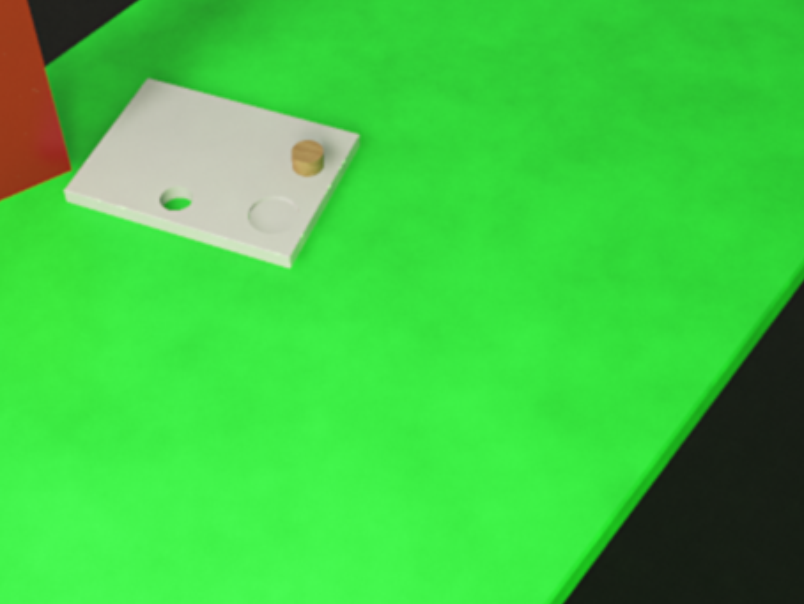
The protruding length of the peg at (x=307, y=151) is 13 mm.
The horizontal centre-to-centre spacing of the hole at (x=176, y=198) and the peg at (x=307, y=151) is 87 mm.
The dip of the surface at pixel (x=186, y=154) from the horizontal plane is 0°.
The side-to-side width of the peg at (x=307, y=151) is 21 mm.
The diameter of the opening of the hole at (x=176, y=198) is 21 mm.
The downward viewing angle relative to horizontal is 52°.
